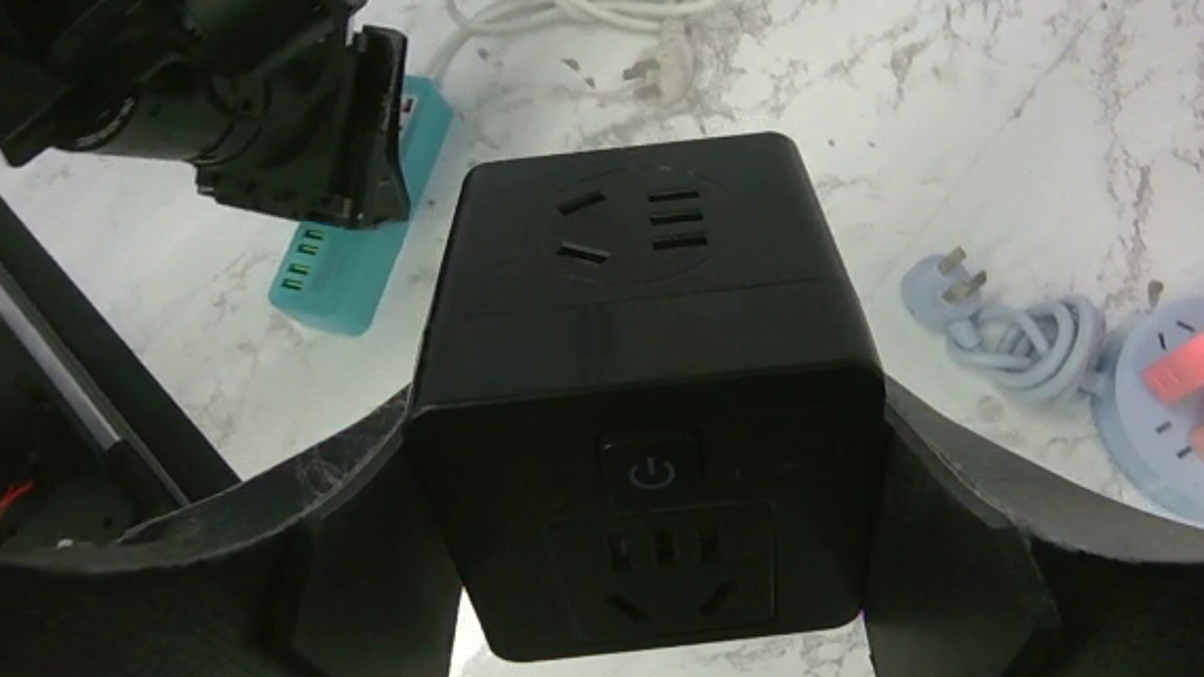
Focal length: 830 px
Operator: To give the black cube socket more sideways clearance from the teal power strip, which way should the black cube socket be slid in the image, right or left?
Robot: right
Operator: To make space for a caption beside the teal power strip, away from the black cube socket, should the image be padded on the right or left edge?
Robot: left
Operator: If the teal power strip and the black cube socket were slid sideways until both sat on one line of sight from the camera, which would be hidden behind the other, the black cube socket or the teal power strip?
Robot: the teal power strip
